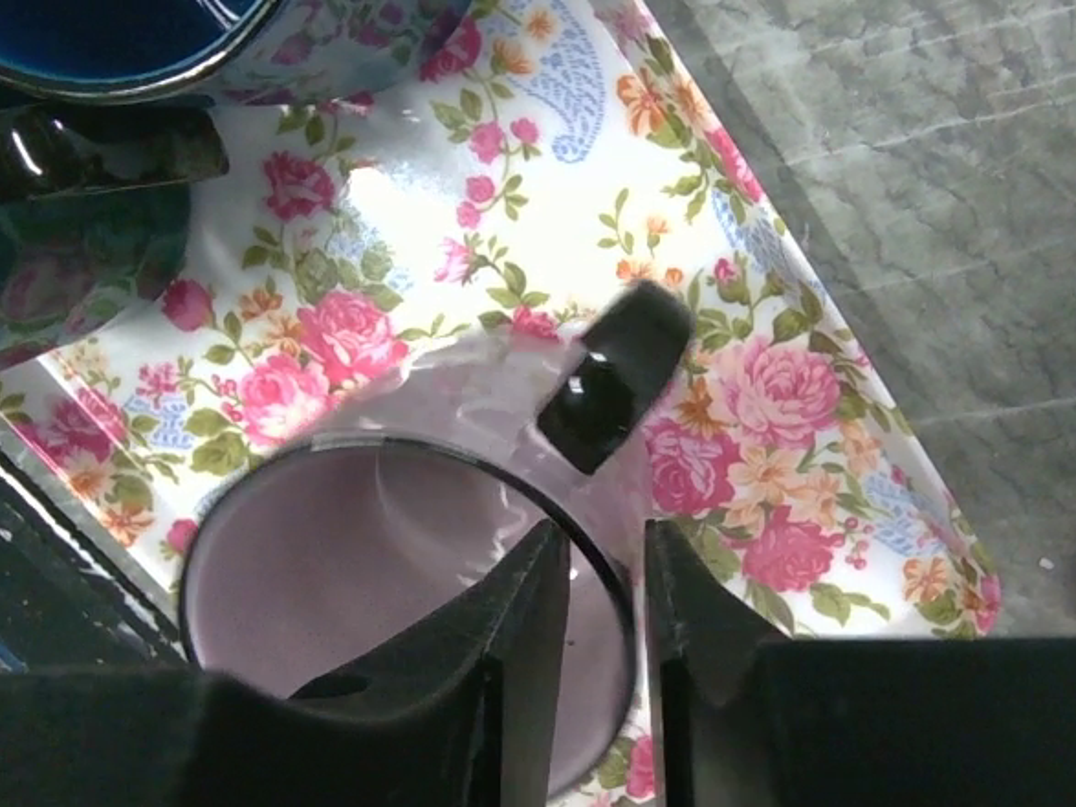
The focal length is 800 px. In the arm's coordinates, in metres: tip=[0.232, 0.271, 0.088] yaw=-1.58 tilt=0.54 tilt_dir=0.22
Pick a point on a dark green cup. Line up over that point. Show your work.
Dark green cup: pixel (15, 197)
Spot straight below the gripper: (655, 410)
Offset right in the image ≈ -0.108 m
Offset up in the image ≈ 0.061 m
Image right, in the arm's axes = (cos(yaw), sin(yaw)) = (cos(-1.58), sin(-1.58)) = (-0.009, -1.000)
Image up, in the arm's axes = (-sin(yaw), cos(yaw)) = (1.000, -0.009)
Move = offset right × image right + offset up × image up = -0.108 × (-0.009, -1.000) + 0.061 × (1.000, -0.009) = (0.062, 0.107) m
Goal = tip + move = (0.232, 0.271) + (0.062, 0.107) = (0.294, 0.378) m
Distance to move = √(0.062² + 0.107²) = 0.124 m
Lined up before moving (within 0.02 m)? 0.124 ≥ 0.02, so no
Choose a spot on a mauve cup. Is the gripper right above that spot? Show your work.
Mauve cup: pixel (484, 444)
Spot straight below the gripper: (655, 410)
Offset right in the image ≈ -0.019 m
Offset up in the image ≈ 0.020 m (measured parallel to the ground, though from here the point appears below the landing spot)
Image right, in the arm's axes = (cos(yaw), sin(yaw)) = (cos(-1.58), sin(-1.58)) = (-0.009, -1.000)
Image up, in the arm's axes = (-sin(yaw), cos(yaw)) = (1.000, -0.009)
Move = offset right × image right + offset up × image up = -0.019 × (-0.009, -1.000) + 0.020 × (1.000, -0.009) = (0.020, 0.019) m
Goal = tip + move = (0.232, 0.271) + (0.020, 0.019) = (0.252, 0.290) m
Distance to move = √(0.020² + 0.019²) = 0.028 m
Lined up (within 0.02 m)? 0.028 ≥ 0.02, so no
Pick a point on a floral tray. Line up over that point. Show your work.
Floral tray: pixel (448, 206)
Spot straight below the gripper: (655, 410)
Offset right in the image ≈ -0.054 m
Offset up in the image ≈ 0.055 m
Image right, in the arm's axes = (cos(yaw), sin(yaw)) = (cos(-1.58), sin(-1.58)) = (-0.009, -1.000)
Image up, in the arm's axes = (-sin(yaw), cos(yaw)) = (1.000, -0.009)
Move = offset right × image right + offset up × image up = -0.054 × (-0.009, -1.000) + 0.055 × (1.000, -0.009) = (0.055, 0.054) m
Goal = tip + move = (0.232, 0.271) + (0.055, 0.054) = (0.287, 0.325) m
Distance to move = √(0.055² + 0.054²) = 0.077 m
Lined up before moving (within 0.02 m)? 0.077 ≥ 0.02, so no
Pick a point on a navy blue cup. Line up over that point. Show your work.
Navy blue cup: pixel (87, 50)
Spot straight below the gripper: (655, 410)
Offset right in the image ≈ -0.085 m
Offset up in the image ≈ 0.084 m
Image right, in the arm's axes = (cos(yaw), sin(yaw)) = (cos(-1.58), sin(-1.58)) = (-0.009, -1.000)
Image up, in the arm's axes = (-sin(yaw), cos(yaw)) = (1.000, -0.009)
Move = offset right × image right + offset up × image up = -0.085 × (-0.009, -1.000) + 0.084 × (1.000, -0.009) = (0.085, 0.084) m
Goal = tip + move = (0.232, 0.271) + (0.085, 0.084) = (0.317, 0.355) m
Distance to move = √(0.085² + 0.084²) = 0.120 m
Lined up before moving (within 0.02 m)? 0.120 ≥ 0.02, so no
